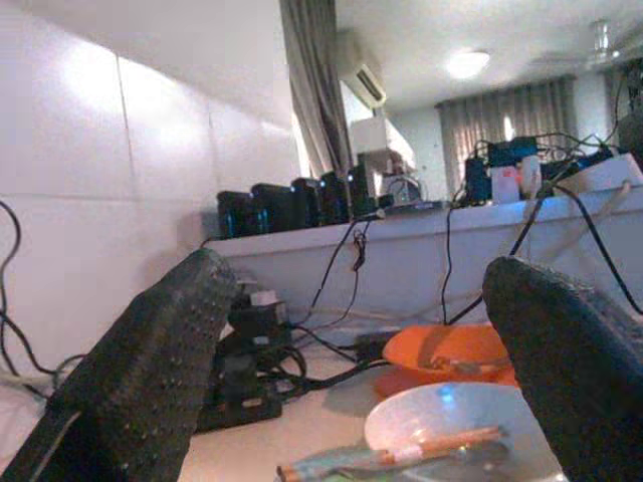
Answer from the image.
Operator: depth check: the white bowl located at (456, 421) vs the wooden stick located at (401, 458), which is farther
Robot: the white bowl
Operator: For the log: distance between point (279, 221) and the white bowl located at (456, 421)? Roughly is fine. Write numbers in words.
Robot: five hundred sixty-five millimetres
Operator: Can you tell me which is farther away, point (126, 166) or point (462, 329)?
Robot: point (126, 166)
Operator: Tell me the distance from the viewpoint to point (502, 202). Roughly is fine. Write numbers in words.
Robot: six hundred seventy-seven millimetres
